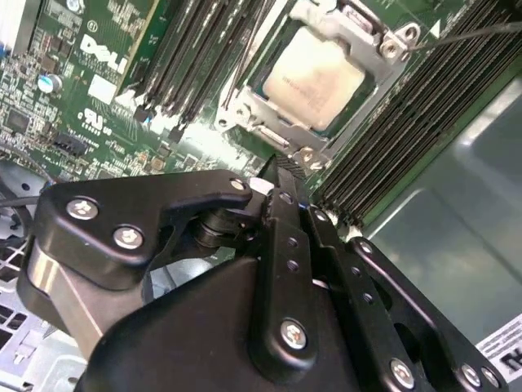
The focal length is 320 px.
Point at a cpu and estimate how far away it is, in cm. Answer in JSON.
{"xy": [314, 77], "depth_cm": 17.0}
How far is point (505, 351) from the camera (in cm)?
11.7
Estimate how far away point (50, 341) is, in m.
0.159
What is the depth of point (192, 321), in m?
0.065
